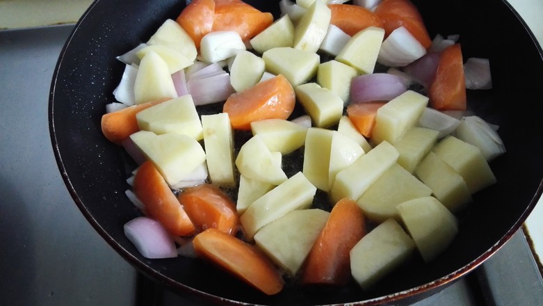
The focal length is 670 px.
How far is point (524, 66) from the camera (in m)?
0.374
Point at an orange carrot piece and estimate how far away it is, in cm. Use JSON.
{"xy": [238, 259], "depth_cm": 33.4}
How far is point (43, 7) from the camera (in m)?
0.494
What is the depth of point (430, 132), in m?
0.380
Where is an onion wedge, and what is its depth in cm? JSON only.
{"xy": [150, 238], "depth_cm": 35.1}
